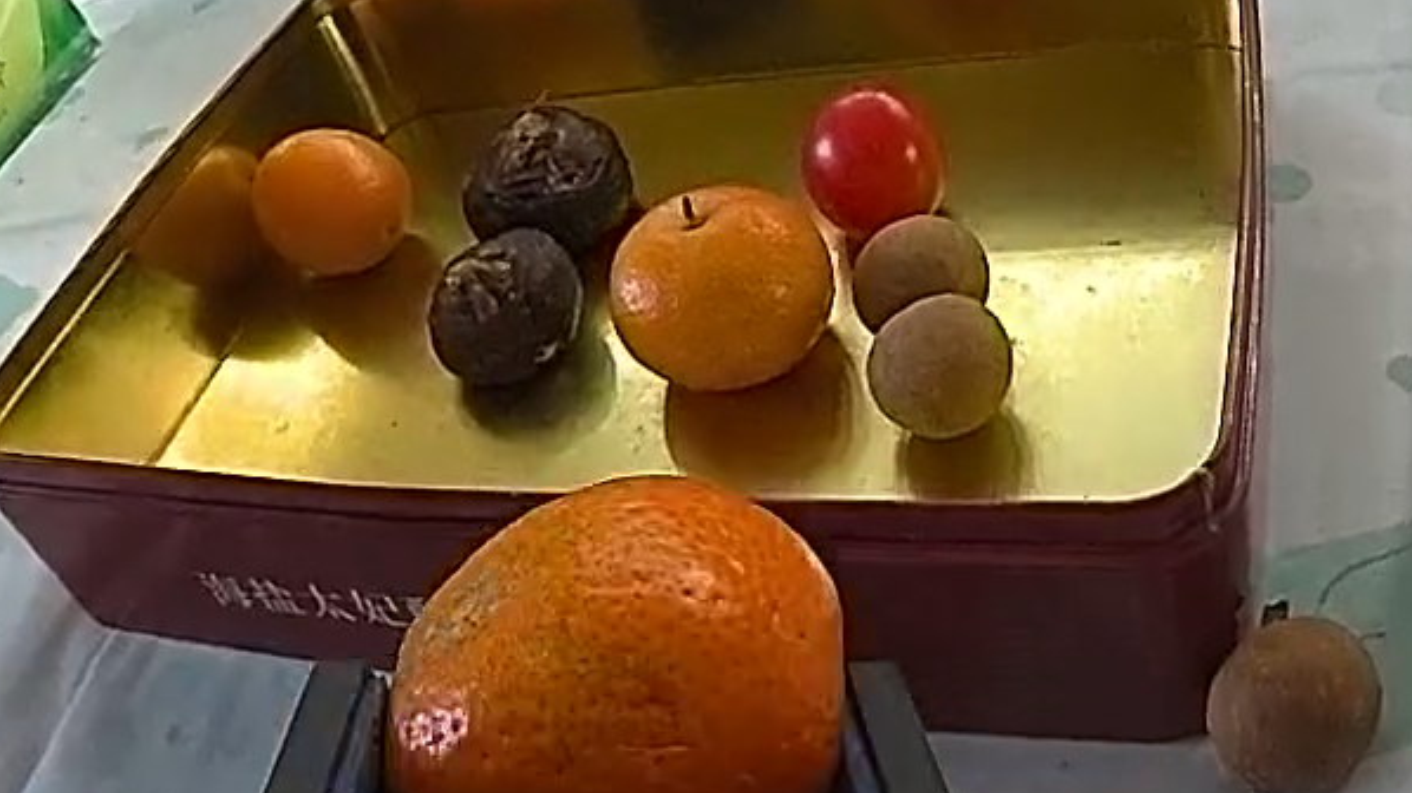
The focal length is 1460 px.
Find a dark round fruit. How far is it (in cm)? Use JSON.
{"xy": [513, 300], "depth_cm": 29.4}
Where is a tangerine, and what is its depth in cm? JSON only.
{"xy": [617, 695], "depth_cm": 10.3}
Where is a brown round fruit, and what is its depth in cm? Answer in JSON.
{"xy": [1299, 706], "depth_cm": 16.7}
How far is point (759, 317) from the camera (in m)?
0.261
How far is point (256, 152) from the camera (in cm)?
35.4
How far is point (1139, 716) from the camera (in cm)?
18.9
